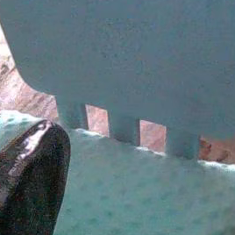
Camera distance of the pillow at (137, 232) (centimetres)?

Roughly 39 centimetres.

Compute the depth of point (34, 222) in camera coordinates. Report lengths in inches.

Roughly 3 inches.

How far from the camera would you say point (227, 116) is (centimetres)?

Roughly 41 centimetres.

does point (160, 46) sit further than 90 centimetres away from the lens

No.

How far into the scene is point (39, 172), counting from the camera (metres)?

Roughly 0.08 metres.

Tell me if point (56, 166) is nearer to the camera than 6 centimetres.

No.

